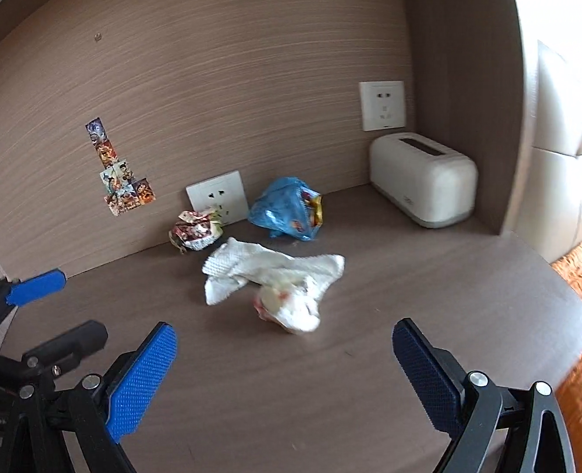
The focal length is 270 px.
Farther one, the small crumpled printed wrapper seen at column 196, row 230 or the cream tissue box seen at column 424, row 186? the small crumpled printed wrapper
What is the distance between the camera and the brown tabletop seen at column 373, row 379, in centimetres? 19.7 cm
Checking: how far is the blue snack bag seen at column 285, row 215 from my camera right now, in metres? 0.339 m
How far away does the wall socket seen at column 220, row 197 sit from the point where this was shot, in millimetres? 407 mm
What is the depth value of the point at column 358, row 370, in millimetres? 207 mm
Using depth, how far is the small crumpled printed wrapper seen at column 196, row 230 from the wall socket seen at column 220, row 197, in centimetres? 7.2 cm
